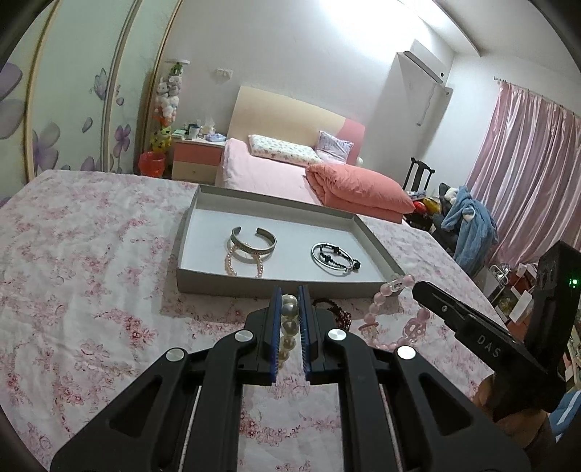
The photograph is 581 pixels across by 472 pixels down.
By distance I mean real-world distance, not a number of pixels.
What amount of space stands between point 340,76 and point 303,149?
99.7 centimetres

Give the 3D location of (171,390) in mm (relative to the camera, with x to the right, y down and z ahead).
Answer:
(-34, 44, 46)

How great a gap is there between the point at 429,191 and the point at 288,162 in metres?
2.05

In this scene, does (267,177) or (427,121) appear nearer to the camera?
(267,177)

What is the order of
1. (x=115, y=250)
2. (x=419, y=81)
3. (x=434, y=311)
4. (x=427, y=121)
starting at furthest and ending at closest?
(x=427, y=121) > (x=419, y=81) > (x=115, y=250) > (x=434, y=311)

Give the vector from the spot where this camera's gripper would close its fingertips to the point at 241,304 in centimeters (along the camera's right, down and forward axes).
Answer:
(-5.2, 3.9, 10.0)

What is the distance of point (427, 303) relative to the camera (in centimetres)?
16.0

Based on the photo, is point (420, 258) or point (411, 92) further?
point (411, 92)

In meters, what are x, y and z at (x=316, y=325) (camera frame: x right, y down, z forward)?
(0.011, 0.037, 0.087)

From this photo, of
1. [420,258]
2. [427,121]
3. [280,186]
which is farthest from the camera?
[427,121]

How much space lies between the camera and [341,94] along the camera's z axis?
206.2cm

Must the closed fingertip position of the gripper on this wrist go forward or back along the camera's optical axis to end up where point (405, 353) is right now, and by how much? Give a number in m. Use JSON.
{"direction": "back", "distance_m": 0.068}

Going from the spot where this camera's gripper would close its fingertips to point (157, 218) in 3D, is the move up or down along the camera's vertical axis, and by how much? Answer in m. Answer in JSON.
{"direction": "up", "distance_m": 0.062}

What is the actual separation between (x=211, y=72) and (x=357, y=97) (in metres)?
1.60

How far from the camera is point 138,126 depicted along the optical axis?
5.073ft

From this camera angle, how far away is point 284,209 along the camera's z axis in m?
0.42

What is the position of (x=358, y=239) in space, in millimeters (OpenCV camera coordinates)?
(140, 6, 441)

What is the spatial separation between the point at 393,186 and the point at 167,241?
150.6 centimetres

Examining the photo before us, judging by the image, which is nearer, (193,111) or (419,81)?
(193,111)

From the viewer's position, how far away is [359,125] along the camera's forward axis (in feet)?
7.44

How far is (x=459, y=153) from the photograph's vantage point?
6.931 ft

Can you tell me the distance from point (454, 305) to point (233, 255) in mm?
257

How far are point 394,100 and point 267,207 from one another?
2.81 meters

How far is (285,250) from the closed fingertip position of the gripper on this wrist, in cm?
20.6

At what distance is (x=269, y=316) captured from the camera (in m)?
0.09

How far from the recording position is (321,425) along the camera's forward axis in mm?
140

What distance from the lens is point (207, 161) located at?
182.4 cm
